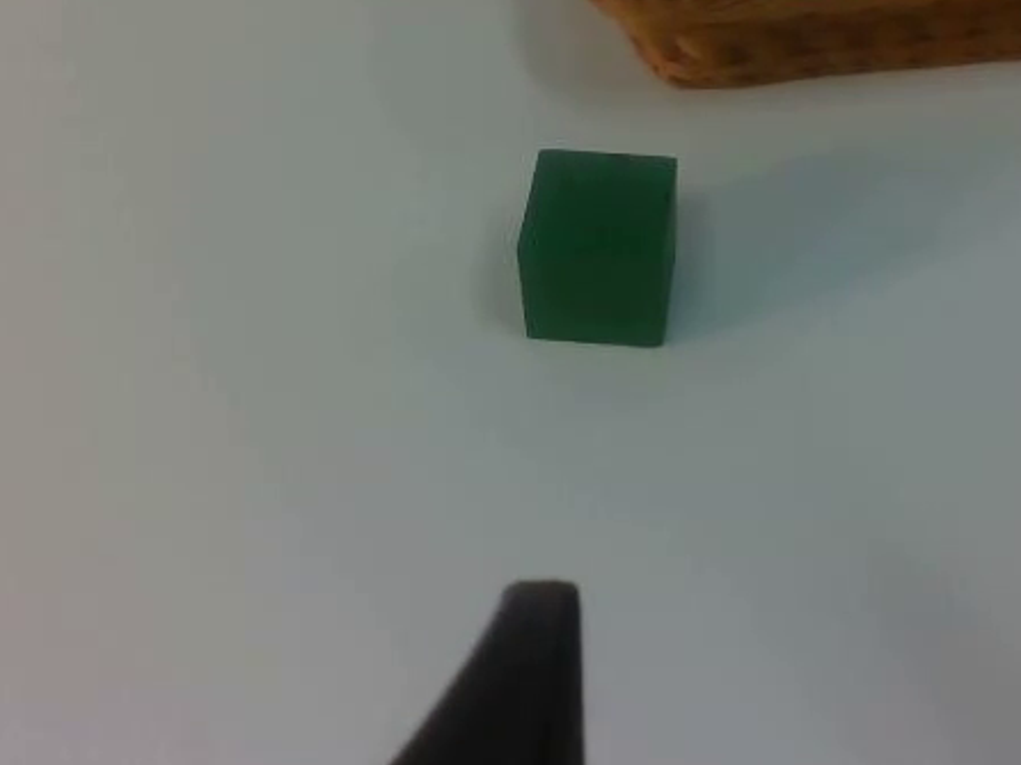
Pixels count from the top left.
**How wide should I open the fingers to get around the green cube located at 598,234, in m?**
About 0.052 m.

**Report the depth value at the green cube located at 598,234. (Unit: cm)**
About 47.0 cm.

